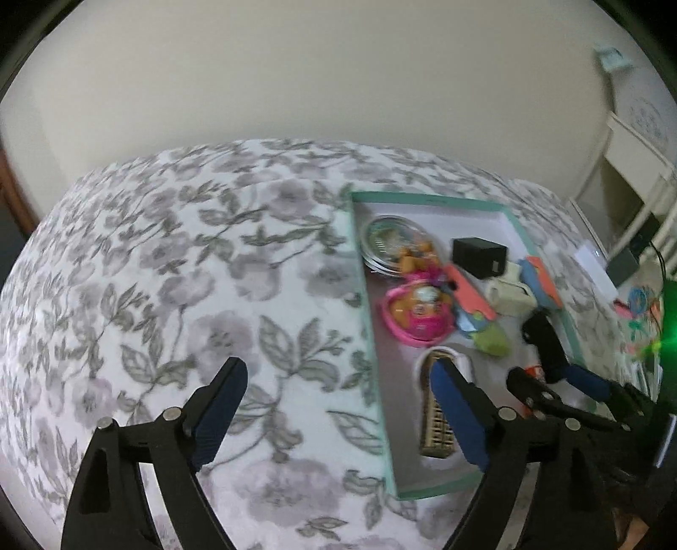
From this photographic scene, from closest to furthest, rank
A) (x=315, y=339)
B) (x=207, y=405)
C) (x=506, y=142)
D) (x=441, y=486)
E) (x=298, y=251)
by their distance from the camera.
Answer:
(x=207, y=405), (x=441, y=486), (x=315, y=339), (x=298, y=251), (x=506, y=142)

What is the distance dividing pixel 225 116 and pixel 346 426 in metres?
0.539

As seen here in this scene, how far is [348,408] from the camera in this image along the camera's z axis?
181 mm

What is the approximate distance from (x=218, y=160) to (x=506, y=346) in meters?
0.479

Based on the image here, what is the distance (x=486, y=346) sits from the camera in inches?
7.72

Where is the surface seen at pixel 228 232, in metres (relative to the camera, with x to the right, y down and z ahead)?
(-0.124, -0.066, 0.274)

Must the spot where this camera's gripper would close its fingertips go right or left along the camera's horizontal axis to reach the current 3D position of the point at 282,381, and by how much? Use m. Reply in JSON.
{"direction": "left", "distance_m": 0.042}

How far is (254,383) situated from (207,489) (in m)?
0.099

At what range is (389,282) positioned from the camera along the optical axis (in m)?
0.241

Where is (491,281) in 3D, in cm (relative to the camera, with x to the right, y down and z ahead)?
(15.1, -0.9, 22.4)

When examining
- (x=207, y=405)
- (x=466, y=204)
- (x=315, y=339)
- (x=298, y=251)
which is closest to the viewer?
(x=207, y=405)

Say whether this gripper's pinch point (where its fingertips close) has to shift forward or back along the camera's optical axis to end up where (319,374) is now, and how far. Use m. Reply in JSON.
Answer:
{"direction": "forward", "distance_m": 0.065}

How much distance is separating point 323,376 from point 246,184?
0.919ft

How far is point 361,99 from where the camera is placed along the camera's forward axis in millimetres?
363

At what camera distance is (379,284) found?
0.240m

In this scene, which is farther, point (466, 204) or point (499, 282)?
point (466, 204)

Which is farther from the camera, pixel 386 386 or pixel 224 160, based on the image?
pixel 224 160

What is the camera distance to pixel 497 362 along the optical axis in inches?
7.90

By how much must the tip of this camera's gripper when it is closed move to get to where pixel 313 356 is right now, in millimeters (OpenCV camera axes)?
(-19, 18, 73)

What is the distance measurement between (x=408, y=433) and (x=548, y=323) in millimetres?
168

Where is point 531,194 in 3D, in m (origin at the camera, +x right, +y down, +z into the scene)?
(0.385, -0.192, 0.384)

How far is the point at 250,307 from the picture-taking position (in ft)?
0.735

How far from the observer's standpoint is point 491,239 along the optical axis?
29.1cm

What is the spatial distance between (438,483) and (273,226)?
0.974 ft

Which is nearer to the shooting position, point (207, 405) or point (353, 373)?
point (207, 405)

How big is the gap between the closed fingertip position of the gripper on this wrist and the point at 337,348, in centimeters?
7.8

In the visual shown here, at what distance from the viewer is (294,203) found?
30.4 cm
